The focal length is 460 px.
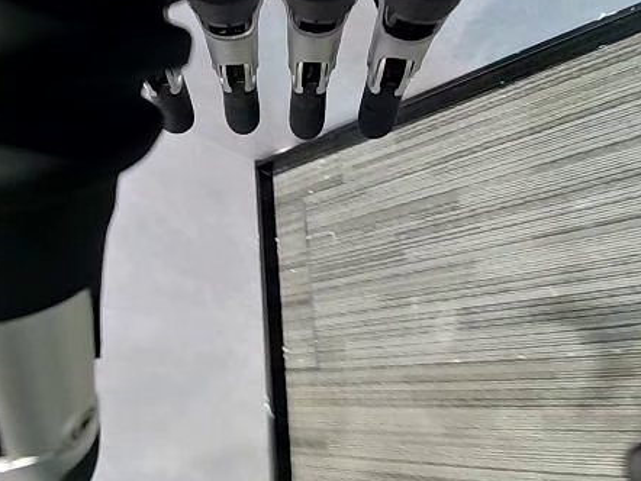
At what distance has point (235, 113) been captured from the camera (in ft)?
0.570

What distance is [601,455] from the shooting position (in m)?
0.576

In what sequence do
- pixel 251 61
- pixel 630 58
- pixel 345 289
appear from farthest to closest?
pixel 345 289
pixel 630 58
pixel 251 61

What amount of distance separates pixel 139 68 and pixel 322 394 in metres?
0.777

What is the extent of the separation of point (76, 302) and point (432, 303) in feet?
2.216

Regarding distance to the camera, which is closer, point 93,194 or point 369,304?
point 93,194

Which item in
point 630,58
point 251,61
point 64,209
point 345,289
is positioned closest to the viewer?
point 64,209

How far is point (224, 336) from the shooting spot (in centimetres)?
71.1

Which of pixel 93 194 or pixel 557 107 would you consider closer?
pixel 93 194

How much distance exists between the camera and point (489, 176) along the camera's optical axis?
2.264ft

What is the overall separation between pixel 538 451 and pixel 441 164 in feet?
1.344

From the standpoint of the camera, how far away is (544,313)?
0.629m

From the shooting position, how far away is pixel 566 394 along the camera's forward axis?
1.979 feet

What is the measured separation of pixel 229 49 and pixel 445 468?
0.676m

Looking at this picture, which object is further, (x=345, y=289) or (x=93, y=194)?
(x=345, y=289)

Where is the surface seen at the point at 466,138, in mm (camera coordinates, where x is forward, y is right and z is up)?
(717, 216, 154)

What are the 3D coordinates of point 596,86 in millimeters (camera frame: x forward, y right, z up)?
(635, 354, 200)

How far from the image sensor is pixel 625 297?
0.588 metres

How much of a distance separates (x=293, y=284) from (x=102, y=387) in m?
0.395

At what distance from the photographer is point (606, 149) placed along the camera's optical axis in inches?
24.39

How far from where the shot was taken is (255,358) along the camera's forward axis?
0.765 m

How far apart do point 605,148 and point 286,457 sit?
657 millimetres

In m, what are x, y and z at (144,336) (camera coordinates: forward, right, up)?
(0.590, -0.236, -0.129)
